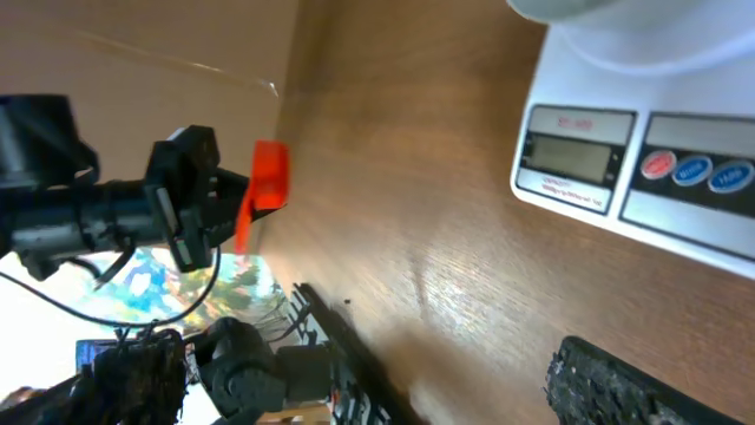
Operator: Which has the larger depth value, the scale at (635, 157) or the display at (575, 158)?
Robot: the display
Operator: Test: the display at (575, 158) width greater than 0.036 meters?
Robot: no
